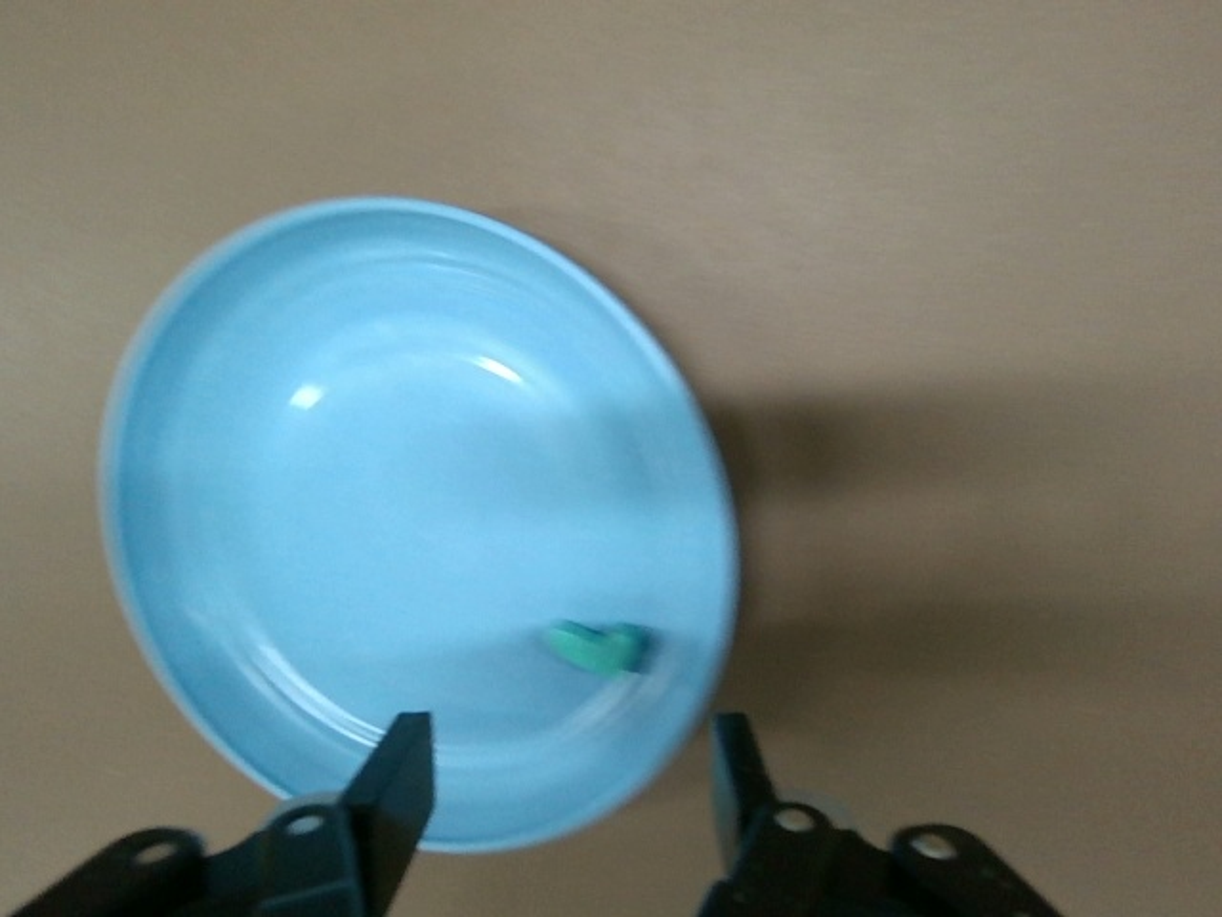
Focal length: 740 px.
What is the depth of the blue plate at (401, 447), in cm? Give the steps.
Actual size ≈ 19.9 cm
Edge pixels: (110, 406), (729, 631)
Size in the image = √((729 - 110)² + (631 - 406)²) = 659 px
Distance = focal length × actual size / size in the image = 740 × 19.9 / 659 = 22.3 cm
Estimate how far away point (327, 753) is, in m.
0.25
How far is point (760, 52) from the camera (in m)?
0.19
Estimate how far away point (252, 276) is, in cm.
21.9
